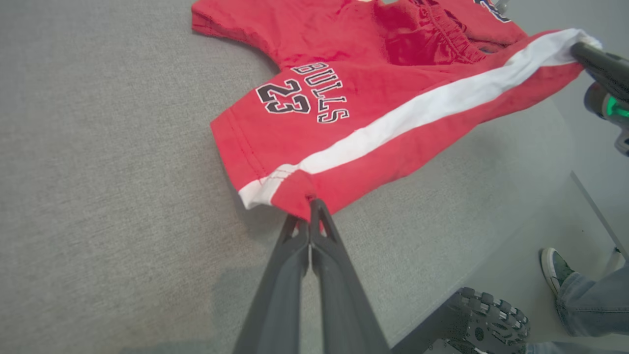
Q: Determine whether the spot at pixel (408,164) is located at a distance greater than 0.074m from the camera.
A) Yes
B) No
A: A
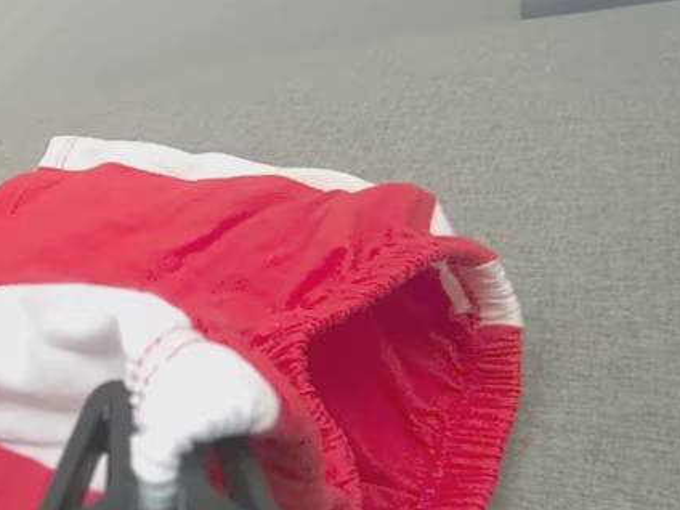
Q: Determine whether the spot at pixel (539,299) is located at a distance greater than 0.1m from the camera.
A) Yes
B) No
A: A
